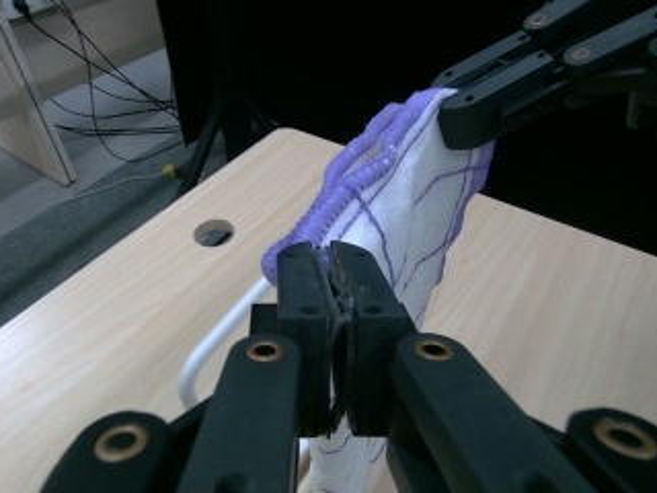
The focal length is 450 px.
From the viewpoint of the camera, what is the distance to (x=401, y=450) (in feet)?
0.245

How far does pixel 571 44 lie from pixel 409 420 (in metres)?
0.168

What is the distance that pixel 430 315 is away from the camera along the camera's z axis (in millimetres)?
455

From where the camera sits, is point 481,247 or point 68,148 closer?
point 481,247

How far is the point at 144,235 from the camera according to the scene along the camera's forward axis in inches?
20.55

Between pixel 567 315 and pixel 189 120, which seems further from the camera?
pixel 189 120

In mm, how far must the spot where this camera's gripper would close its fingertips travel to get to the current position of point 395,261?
54

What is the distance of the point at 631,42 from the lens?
0.156 m

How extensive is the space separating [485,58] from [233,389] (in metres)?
0.166

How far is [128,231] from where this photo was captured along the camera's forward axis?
4.769ft

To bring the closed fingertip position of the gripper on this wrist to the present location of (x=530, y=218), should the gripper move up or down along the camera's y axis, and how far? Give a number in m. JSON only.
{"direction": "up", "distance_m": 0.041}

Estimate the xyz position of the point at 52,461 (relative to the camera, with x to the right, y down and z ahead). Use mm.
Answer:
(-221, 172, 334)

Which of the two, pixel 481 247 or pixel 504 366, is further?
pixel 481 247

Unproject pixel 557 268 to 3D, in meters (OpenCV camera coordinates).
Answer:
(0.246, 0.023, 0.506)

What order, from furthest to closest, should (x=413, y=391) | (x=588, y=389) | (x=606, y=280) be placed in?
(x=606, y=280), (x=588, y=389), (x=413, y=391)

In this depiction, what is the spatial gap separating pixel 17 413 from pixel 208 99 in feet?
4.288

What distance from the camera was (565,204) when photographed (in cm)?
108.6

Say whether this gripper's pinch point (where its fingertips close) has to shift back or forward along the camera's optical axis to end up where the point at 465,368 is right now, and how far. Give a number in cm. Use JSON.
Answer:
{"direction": "back", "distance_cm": 4.7}

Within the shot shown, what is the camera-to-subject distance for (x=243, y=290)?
1.535 feet

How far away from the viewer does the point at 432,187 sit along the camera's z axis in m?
0.171

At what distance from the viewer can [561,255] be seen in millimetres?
520

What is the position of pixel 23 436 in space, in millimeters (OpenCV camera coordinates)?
(-254, 159, 346)

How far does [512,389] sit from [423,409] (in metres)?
0.385

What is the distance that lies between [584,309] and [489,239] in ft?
0.390

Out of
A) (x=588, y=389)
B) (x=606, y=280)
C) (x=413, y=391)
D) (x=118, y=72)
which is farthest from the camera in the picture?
(x=118, y=72)

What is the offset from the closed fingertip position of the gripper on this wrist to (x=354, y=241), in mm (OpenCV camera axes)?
(9, -9, 24)

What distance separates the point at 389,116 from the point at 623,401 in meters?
0.370
